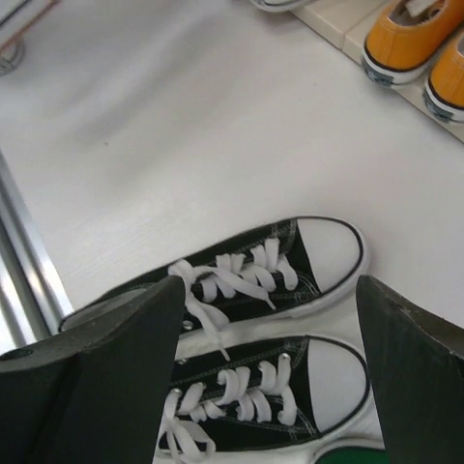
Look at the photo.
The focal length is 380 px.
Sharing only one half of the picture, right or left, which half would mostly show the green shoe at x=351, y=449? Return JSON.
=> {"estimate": "right"}
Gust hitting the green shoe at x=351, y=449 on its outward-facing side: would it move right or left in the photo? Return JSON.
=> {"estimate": "left"}
